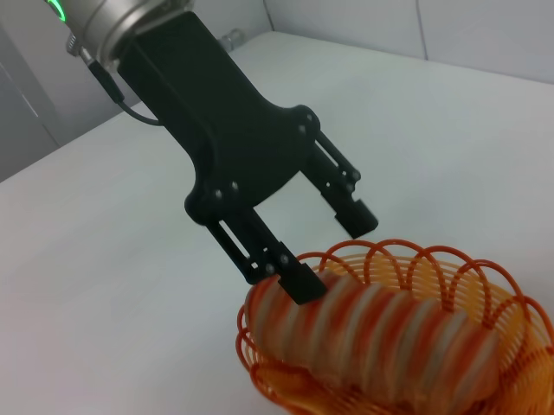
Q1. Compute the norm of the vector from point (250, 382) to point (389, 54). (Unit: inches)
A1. 23.1 in

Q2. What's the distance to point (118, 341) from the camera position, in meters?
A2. 0.541 m

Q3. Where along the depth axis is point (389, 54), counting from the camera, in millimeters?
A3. 837 mm

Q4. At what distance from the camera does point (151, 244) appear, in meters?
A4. 0.652 m

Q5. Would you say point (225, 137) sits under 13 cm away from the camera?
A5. No

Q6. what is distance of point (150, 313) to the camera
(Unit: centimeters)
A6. 55.6 cm

